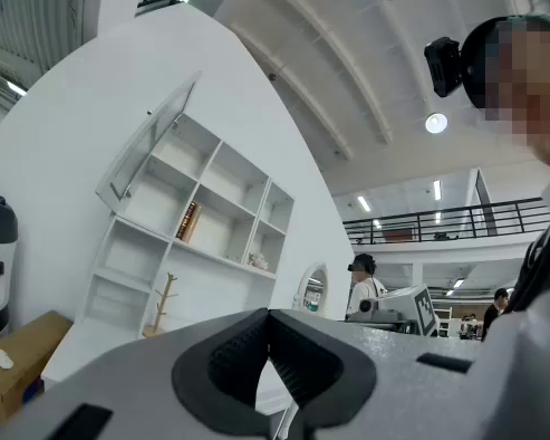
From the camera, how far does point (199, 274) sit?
3.108 ft

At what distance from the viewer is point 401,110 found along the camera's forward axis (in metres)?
3.389

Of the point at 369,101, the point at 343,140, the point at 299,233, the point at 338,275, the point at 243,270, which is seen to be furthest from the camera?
the point at 343,140

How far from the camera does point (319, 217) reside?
196.9 centimetres

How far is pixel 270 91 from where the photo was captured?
1693 mm

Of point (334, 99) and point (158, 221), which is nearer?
point (158, 221)

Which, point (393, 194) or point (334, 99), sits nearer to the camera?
point (334, 99)

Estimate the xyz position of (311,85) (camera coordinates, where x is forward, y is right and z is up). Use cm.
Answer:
(370.9, 98.9, 350.3)

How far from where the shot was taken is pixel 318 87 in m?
3.723

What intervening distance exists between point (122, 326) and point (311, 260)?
5.514ft

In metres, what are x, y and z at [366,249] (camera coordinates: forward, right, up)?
(4.051, 2.380, -0.748)

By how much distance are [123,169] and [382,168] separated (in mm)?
6105

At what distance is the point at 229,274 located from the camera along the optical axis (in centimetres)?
108.9

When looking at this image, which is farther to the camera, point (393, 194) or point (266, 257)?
point (393, 194)

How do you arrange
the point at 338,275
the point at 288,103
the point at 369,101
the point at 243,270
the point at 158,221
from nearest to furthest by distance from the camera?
the point at 158,221 < the point at 243,270 < the point at 338,275 < the point at 369,101 < the point at 288,103

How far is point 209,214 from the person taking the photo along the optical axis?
1051mm

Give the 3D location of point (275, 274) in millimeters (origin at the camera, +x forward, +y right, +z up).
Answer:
(1065, 2, -355)

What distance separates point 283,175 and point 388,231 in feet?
12.717

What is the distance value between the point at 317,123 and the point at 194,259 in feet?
16.924

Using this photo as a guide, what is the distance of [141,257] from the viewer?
0.733m

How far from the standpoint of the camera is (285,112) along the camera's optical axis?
182.0cm

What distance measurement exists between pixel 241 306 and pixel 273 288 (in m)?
0.305

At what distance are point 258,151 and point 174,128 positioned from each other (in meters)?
0.768
